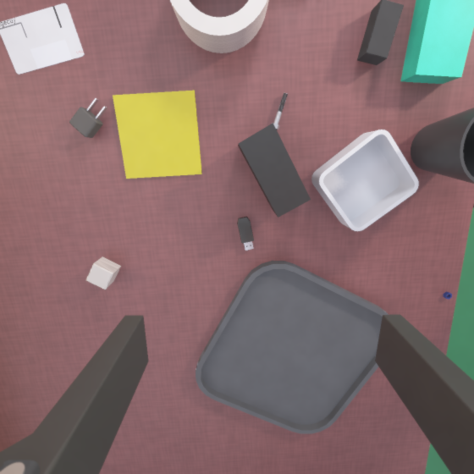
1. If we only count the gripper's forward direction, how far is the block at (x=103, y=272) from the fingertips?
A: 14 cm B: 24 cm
B
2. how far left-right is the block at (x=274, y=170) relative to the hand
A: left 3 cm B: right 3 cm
B
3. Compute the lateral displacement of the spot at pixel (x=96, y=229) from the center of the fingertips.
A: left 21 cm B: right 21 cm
A
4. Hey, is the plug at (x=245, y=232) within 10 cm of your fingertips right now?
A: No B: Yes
A
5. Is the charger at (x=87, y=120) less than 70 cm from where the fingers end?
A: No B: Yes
B
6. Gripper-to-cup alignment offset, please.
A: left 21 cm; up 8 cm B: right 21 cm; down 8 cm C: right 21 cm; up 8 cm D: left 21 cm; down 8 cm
C
